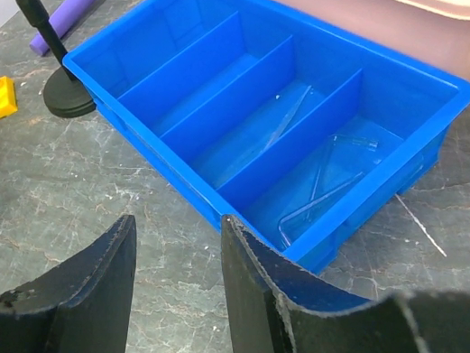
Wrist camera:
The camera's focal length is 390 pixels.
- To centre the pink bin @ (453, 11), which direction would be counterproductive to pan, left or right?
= left
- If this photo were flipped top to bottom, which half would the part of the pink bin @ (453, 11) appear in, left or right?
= right
